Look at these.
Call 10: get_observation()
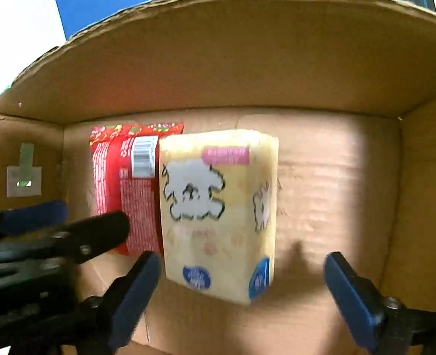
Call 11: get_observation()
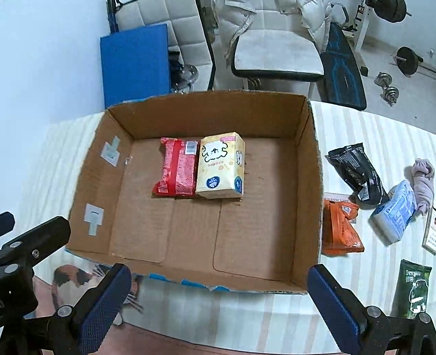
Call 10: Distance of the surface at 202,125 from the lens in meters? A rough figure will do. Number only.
0.17
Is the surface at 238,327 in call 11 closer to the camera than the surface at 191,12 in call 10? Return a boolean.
false
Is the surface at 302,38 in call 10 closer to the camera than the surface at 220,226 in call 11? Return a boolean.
true
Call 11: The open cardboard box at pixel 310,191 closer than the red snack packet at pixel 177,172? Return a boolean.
true
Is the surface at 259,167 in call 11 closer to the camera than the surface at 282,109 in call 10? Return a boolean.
false
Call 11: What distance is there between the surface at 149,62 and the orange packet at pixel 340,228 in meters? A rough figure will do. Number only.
0.83
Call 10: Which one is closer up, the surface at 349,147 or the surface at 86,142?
surface at 349,147
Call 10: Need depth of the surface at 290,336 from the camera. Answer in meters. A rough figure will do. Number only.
0.16
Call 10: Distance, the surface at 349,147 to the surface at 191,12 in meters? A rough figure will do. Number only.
0.13
